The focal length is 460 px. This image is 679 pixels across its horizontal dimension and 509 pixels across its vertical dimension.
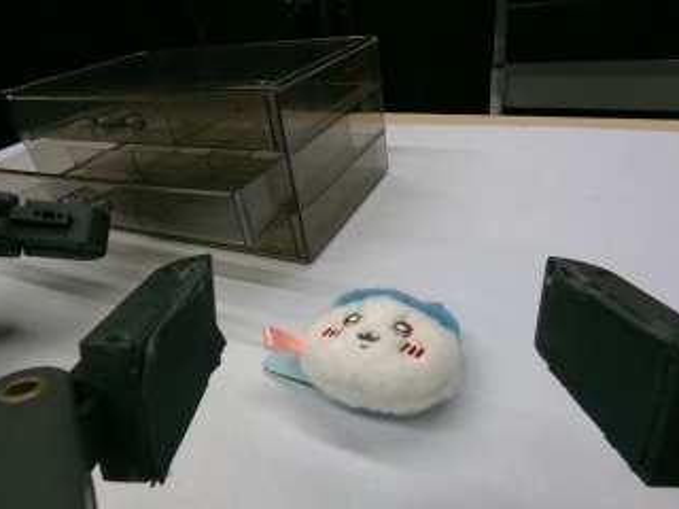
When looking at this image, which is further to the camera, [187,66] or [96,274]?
[187,66]

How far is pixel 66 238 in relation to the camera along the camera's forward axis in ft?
0.77

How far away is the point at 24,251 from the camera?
0.786 ft

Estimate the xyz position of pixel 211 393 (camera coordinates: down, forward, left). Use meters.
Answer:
(0.061, 0.201, 0.056)

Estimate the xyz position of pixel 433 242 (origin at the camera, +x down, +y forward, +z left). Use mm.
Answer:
(-7, 277, -57)

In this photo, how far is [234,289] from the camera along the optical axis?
26.4 cm

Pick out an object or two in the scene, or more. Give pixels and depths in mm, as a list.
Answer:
- plush toy (380,350): 168 mm

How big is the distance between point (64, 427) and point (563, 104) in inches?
69.91

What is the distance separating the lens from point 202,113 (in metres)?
0.25

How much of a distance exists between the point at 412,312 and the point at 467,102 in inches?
65.19

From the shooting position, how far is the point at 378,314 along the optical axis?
0.600ft

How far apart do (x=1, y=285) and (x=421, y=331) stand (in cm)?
28.8

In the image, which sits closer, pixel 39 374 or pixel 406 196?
pixel 39 374

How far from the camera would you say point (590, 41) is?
1.55m

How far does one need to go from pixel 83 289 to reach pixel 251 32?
137.7 cm

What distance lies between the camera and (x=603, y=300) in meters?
0.08

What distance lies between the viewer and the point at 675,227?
259 millimetres

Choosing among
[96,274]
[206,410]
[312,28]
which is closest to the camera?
[206,410]
